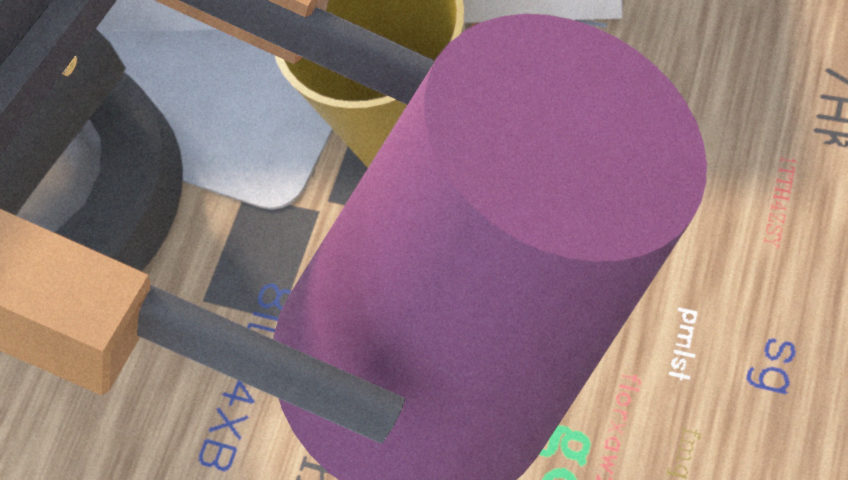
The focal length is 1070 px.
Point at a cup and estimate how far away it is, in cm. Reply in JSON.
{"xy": [496, 247], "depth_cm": 16.5}
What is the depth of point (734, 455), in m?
0.446
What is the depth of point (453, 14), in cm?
46.6
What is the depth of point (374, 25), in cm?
50.8
